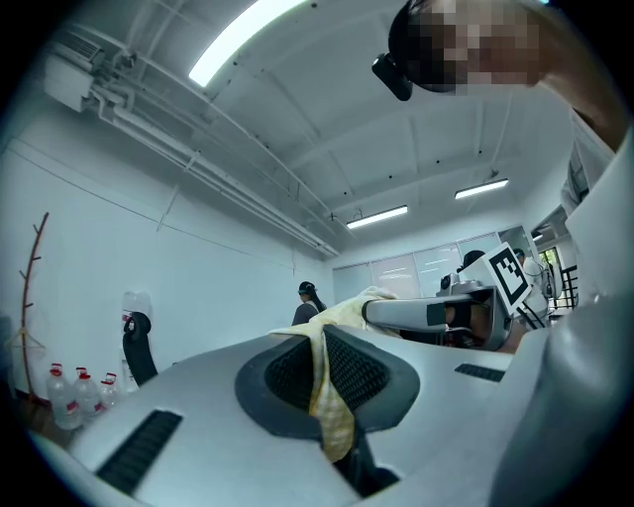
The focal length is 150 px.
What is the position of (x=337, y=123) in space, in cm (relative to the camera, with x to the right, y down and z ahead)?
(29.7, -193.9, 183.4)

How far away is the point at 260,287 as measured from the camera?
2.266 m

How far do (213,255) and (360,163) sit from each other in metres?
2.854

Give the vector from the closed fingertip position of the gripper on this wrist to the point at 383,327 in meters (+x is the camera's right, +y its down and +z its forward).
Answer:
(0.058, 0.022, 0.023)

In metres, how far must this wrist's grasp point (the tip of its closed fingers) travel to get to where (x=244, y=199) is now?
2.108

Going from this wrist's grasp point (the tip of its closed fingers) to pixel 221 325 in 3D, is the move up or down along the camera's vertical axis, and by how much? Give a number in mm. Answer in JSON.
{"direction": "down", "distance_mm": 869}

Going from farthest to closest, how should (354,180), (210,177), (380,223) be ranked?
(380,223), (354,180), (210,177)

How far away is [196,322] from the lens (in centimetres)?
133.7

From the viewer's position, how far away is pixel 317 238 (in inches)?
121.18

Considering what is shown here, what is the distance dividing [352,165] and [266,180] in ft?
5.423

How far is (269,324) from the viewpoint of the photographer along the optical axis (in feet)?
7.278

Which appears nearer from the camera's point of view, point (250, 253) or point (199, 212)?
point (199, 212)

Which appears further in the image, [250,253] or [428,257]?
[428,257]

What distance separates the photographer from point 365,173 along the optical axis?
2.709m

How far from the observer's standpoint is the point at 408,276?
304.6 cm

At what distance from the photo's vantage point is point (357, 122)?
69.78 inches

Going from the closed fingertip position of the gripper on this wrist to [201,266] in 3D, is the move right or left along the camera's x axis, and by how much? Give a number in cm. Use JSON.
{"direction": "left", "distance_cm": 142.4}

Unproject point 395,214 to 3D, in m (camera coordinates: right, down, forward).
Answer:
(1.397, -0.672, 2.459)

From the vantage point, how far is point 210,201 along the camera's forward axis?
1814 millimetres

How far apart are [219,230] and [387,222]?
12.028ft

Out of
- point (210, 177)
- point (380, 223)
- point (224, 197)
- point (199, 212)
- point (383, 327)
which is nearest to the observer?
point (383, 327)

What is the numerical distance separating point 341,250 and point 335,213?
40.79 inches

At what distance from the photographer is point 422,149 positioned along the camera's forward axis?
6.764 ft

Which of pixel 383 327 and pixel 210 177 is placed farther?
pixel 210 177

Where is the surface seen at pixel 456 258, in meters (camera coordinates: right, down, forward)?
(3.051, 0.156, 2.602)

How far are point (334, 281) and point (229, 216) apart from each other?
115.38 inches

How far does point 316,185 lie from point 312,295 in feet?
7.763
